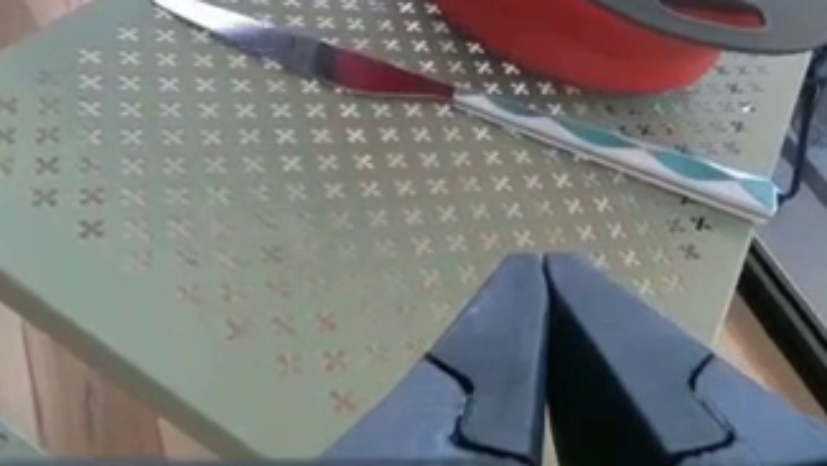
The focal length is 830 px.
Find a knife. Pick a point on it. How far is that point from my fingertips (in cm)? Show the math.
Where the fingertips would meet: pixel (554, 280), depth ≈ 10.9 cm
Knife: pixel (708, 182), depth ≈ 29.5 cm
Forward = object depth − fingertip depth = 29.5 − 10.9 = 18.6 cm
Right of the fingertips ≈ 7.3 cm
Down from the fingertips ≈ -0.3 cm
Straight-line distance = √(forward² + right² + down²) = √(18.6² + 7.3² + (-0.3)²) = 20.0 cm
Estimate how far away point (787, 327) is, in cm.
46.0
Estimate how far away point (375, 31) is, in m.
0.31
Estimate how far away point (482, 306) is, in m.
0.09
